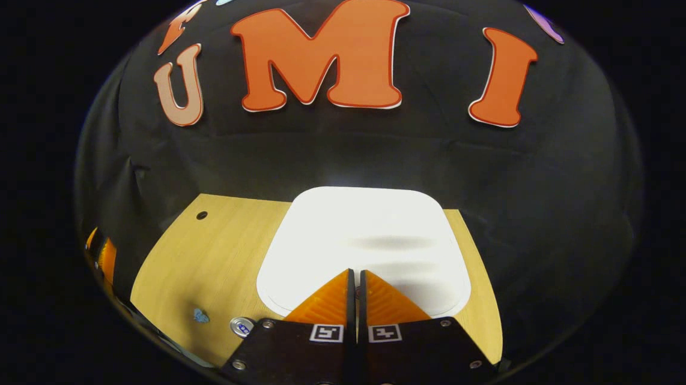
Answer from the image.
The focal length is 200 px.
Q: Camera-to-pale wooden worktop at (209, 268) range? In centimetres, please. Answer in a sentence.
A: In camera coordinates, the pale wooden worktop at (209, 268) has a depth of 38.5cm.
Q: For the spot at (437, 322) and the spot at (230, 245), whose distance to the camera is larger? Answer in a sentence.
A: For the spot at (437, 322) versus the spot at (230, 245), the deeper object is the spot at (230, 245).
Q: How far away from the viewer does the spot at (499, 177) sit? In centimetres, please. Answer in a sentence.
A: The spot at (499, 177) lies at roughly 41.7cm from the camera.
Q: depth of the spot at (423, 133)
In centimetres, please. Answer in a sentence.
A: The camera is separated from the spot at (423, 133) by 36.4cm.
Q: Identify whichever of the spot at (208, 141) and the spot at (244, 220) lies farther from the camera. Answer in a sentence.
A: Of the spot at (208, 141) and the spot at (244, 220), the more remote from the camera is the spot at (244, 220).
